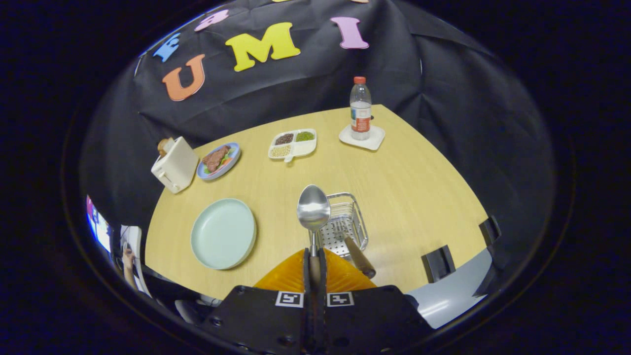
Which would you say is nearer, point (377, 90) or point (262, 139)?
point (262, 139)

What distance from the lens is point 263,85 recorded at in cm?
65.2

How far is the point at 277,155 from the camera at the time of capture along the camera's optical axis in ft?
1.554

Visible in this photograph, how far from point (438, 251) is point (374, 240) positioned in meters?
0.127

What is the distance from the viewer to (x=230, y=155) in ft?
1.797

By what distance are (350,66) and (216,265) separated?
105.2cm

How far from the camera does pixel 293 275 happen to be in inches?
3.55

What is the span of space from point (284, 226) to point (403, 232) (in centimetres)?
23.9

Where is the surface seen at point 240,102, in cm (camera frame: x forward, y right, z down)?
(69.4, -43.9, -50.0)

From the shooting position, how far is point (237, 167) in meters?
0.503

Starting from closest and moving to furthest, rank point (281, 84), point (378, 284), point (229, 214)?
point (378, 284)
point (229, 214)
point (281, 84)

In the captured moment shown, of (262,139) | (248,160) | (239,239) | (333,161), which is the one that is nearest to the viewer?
(239,239)

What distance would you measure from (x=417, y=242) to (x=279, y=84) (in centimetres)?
92.0

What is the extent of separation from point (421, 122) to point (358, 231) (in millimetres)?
938

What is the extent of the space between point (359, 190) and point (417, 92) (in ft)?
2.815

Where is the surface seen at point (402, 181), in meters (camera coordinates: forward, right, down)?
(0.338, 0.192, 0.002)

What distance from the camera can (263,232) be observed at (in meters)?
0.306

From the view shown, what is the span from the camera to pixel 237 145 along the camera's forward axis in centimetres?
55.1

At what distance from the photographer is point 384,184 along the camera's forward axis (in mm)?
344

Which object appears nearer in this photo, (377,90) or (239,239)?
(239,239)

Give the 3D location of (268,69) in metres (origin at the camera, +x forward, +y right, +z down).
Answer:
(0.586, -0.264, -0.660)

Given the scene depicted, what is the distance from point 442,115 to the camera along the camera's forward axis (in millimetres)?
595

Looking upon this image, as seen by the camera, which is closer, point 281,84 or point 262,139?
point 262,139
